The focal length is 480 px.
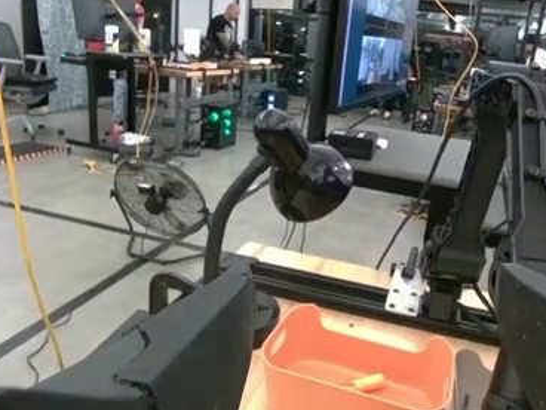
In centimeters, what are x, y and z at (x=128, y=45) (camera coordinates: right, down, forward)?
(-138.4, -154.6, 479.7)

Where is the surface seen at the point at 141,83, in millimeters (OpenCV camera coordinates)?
(-1322, -1237, 5056)

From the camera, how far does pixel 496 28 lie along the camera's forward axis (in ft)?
17.22

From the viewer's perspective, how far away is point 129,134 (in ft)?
16.45

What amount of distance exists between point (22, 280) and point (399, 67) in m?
2.09

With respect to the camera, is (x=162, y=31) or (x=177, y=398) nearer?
(x=177, y=398)

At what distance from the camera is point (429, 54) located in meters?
5.27

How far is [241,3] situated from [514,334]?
6355mm

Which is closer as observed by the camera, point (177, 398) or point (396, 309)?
point (177, 398)

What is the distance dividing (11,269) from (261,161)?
2.41 meters

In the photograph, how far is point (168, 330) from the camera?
0.08 meters

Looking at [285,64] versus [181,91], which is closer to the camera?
[181,91]

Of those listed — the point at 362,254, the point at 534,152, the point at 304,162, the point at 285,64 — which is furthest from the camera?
the point at 285,64

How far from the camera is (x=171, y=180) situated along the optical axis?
9.032ft

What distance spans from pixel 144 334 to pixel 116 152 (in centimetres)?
507.6

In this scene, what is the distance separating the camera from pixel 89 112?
16.060ft

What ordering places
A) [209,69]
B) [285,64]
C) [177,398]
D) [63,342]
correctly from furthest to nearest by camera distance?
[285,64] → [209,69] → [63,342] → [177,398]

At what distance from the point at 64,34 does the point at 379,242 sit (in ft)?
13.61

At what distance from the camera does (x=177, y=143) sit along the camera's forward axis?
196.43 inches

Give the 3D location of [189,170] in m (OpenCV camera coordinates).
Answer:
(-0.748, -0.320, 4.489)

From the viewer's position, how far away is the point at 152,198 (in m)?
2.81

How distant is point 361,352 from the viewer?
0.60m

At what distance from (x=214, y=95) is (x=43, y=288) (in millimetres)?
3516
